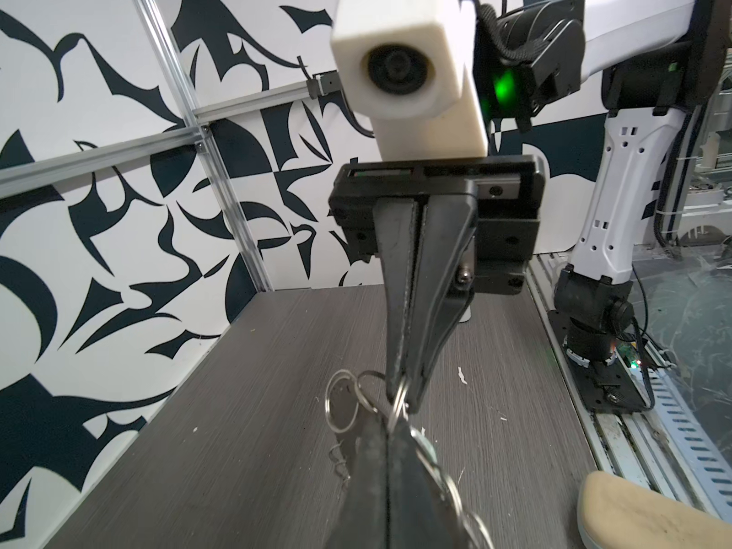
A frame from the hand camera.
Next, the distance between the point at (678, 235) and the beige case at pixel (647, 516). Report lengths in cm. 62.2 centimeters
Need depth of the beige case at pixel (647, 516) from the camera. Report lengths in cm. 27.4 centimeters
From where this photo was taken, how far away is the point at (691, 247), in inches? 24.4 inches
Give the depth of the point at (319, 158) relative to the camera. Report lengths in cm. 74.4 centimeters
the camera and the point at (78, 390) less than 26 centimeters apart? no
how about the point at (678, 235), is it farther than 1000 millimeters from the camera no
